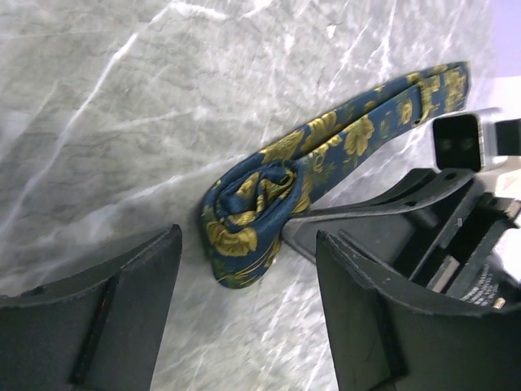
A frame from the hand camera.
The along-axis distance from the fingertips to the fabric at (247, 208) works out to 0.6 in.
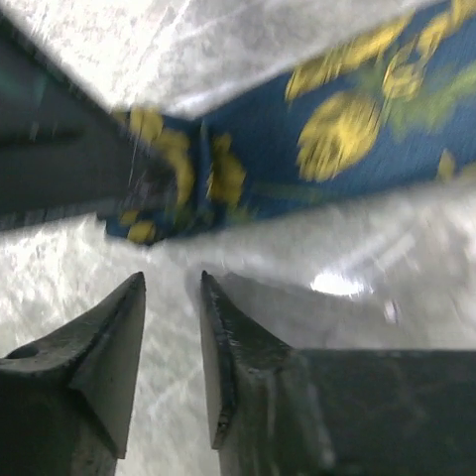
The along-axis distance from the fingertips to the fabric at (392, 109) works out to 0.4 in.
